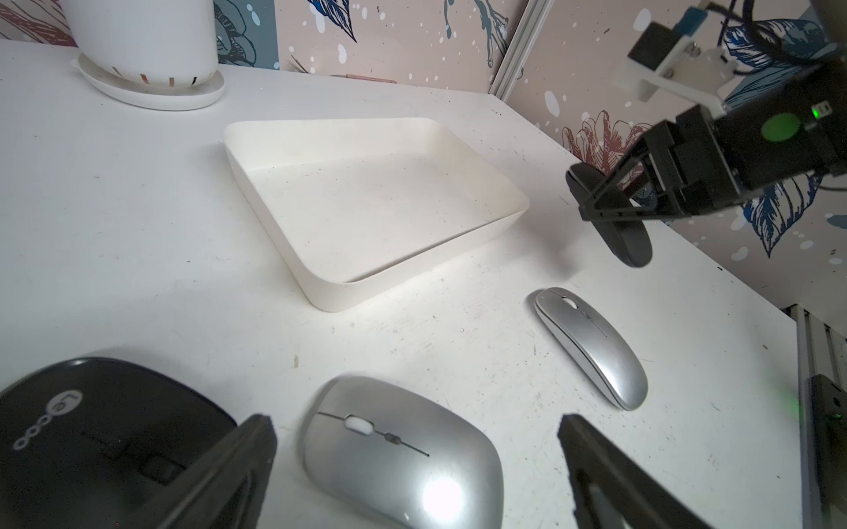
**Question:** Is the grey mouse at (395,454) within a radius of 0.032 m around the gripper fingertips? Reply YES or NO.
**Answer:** NO

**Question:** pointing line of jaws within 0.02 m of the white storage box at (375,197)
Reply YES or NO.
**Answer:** NO

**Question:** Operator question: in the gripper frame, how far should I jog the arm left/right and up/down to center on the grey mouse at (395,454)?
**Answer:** left by 0.012 m and down by 0.061 m

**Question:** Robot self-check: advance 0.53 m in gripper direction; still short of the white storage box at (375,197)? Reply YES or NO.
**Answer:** NO

